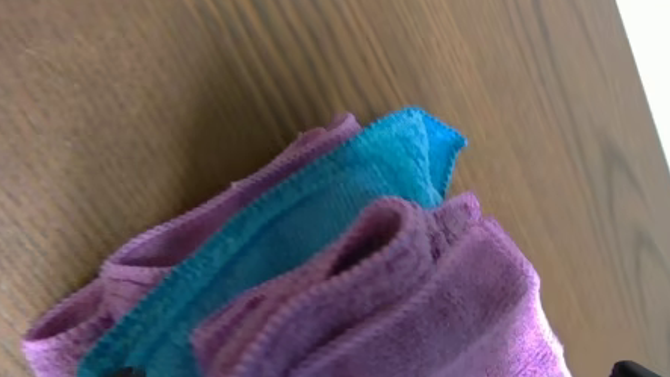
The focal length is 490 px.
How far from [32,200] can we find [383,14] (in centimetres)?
18.0

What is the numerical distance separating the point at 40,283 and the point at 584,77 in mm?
373

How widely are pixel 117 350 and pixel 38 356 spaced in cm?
2.4

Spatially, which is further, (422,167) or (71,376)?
(422,167)

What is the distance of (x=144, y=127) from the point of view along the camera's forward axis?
0.605 feet

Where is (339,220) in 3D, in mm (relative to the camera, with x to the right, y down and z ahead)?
(2, 12, 180)

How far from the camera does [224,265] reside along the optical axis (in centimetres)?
16.0

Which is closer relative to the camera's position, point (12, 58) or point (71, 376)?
point (71, 376)

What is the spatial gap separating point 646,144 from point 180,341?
44.2 cm

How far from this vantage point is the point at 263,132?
212 millimetres

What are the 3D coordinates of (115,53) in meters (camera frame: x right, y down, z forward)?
(-0.077, -0.047, 0.181)

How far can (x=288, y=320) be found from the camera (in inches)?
4.65

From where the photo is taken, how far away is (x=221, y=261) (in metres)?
0.16

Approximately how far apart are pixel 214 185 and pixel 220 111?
3.0 centimetres

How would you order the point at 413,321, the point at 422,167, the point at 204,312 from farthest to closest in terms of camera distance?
1. the point at 422,167
2. the point at 204,312
3. the point at 413,321

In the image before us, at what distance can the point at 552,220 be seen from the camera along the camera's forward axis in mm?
332

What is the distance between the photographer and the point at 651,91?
440 mm

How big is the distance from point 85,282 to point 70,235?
0.02 meters

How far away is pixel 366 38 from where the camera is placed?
0.25 m

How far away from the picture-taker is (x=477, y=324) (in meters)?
0.14

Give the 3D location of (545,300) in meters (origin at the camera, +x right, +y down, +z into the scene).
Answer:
(0.143, 0.076, 0.321)

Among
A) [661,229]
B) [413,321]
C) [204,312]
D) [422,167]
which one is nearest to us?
[413,321]
